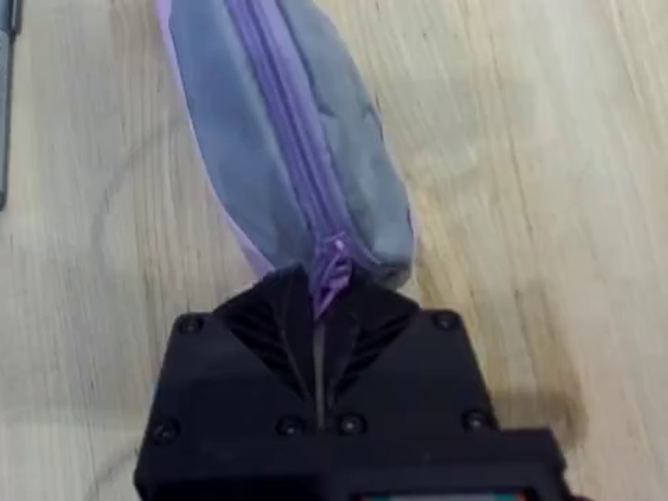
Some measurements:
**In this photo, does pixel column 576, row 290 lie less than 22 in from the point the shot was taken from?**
Yep.

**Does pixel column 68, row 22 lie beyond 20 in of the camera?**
Nope.

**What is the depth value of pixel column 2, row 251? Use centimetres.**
I'd say 25 cm.

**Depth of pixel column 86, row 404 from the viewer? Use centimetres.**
Estimated at 24 cm.

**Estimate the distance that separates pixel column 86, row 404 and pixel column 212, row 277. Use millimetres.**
Looks like 84 mm.

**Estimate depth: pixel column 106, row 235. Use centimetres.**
It's roughly 26 cm from the lens.

